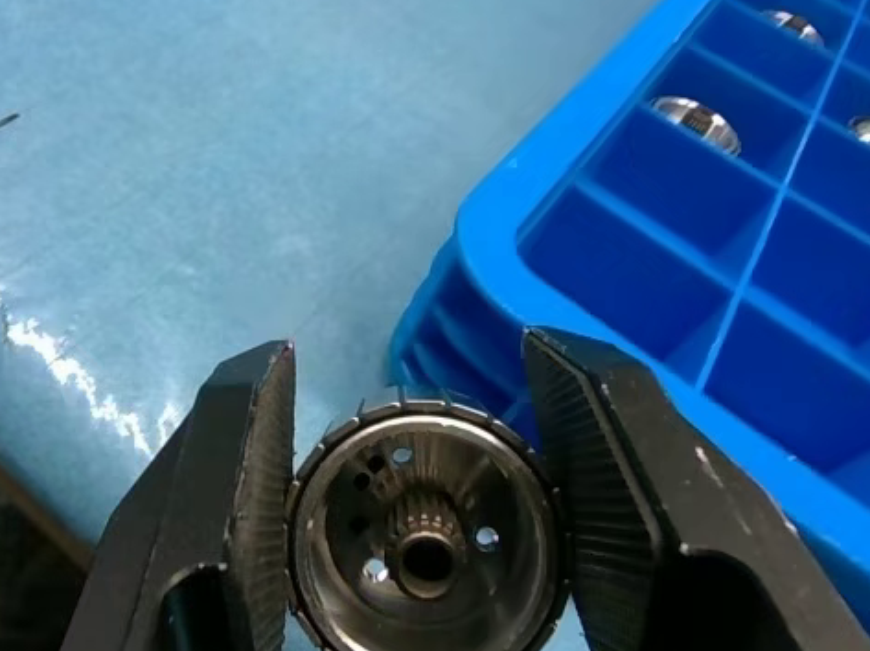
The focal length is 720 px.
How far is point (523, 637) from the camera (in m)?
0.08
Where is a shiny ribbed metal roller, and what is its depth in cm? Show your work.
Pixel: (427, 563)
Edge pixels: (289, 542), (563, 542)
Size in the image = 563 - 289 = 274 px
Real size ~ 3.2 cm
Distance from the camera = focal length * real size / size in the image = 720 * 3.2 / 274 = 8.4 cm
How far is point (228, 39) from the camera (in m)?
0.26
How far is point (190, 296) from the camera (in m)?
0.20
